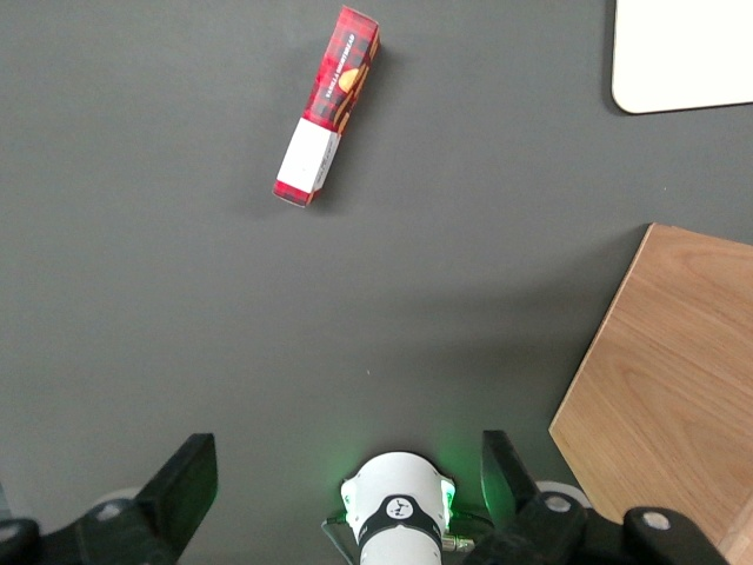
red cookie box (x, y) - 327,106
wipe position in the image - Not in frame.
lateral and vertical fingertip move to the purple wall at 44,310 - Can't see any purple wall.
